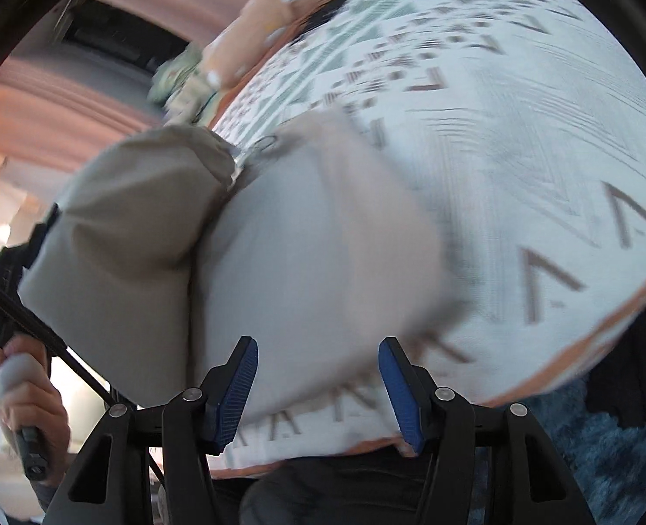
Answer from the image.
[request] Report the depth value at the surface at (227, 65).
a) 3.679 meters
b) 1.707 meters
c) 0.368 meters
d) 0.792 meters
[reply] d)
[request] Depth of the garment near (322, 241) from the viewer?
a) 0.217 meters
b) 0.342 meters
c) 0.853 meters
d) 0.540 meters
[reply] a)
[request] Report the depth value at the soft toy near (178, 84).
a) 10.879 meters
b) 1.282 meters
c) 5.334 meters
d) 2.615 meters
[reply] b)
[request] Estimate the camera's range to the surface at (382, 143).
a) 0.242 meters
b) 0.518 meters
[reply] a)
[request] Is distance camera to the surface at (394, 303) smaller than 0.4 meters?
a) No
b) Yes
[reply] b)
